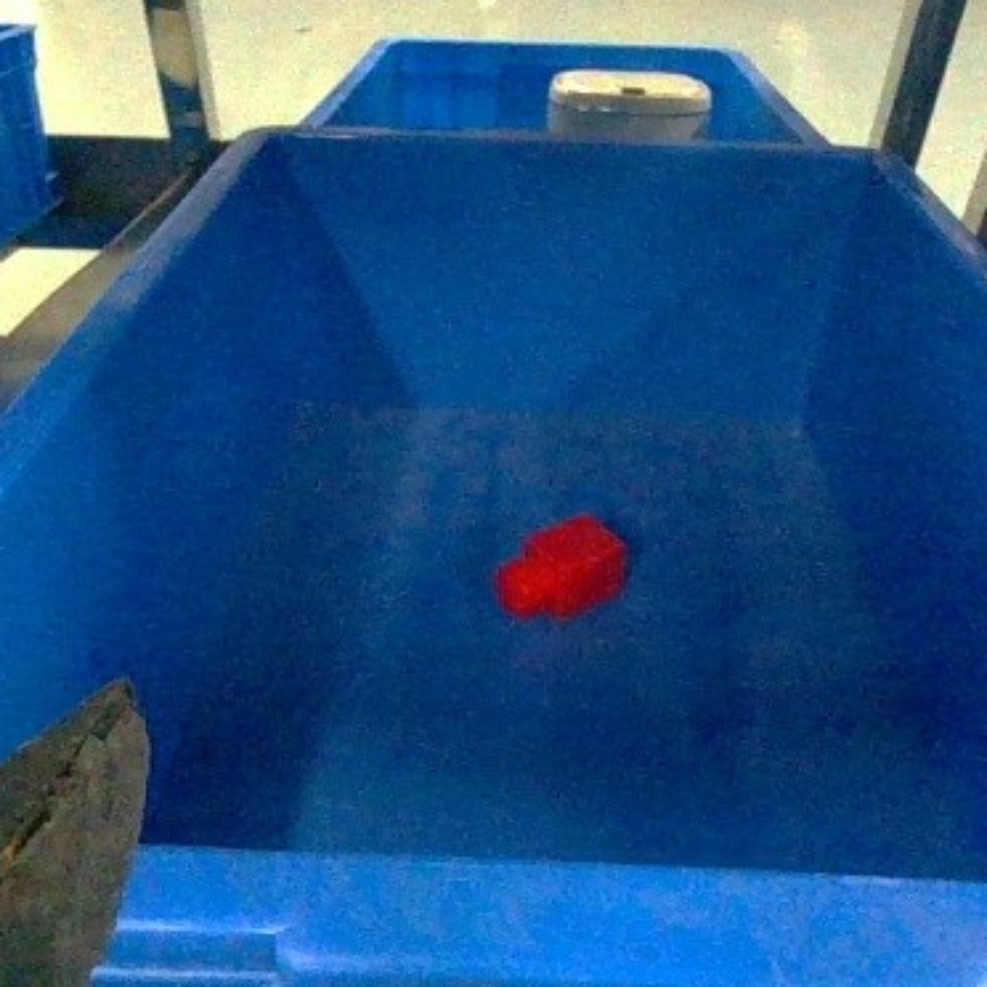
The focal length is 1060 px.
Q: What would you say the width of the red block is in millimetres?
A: ~44 millimeters
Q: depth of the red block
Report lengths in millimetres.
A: ~493 millimeters
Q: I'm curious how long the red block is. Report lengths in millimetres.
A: ~67 millimeters
